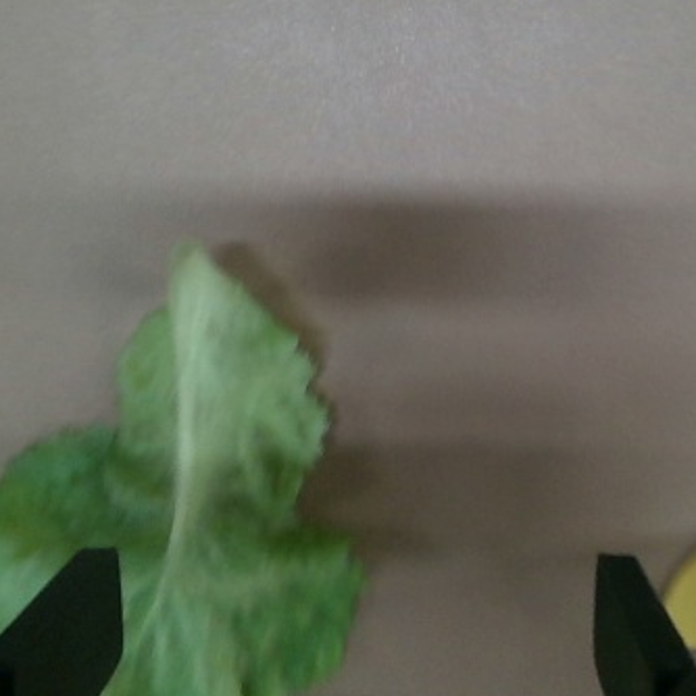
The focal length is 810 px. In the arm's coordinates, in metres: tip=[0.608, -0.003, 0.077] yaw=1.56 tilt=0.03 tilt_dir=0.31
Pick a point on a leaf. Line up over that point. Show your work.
Leaf: pixel (240, 594)
Spot straight below the gripper: (378, 445)
Offset right in the picture: about -0.040 m
Offset up in the picture: about -0.039 m
Picture right, in the arm's axes = (cos(yaw), sin(yaw)) = (cos(1.56), sin(1.56)) = (0.011, 1.000)
Picture up, in the arm's axes = (-sin(yaw), cos(yaw)) = (-1.000, 0.011)
Move = offset right * picture right + offset up * picture up = -0.040 * (0.011, 1.000) + (-0.039) * (-1.000, 0.011) = (0.039, -0.040) m
Goal = tip + move = (0.608, -0.003) + (0.039, -0.040) = (0.647, -0.043) m
Distance to move = sqrt(0.039^2 + (-0.040)^2) = 0.056 m
Lined up before moving (within 0.02 m)? 0.056 >= 0.02, so no
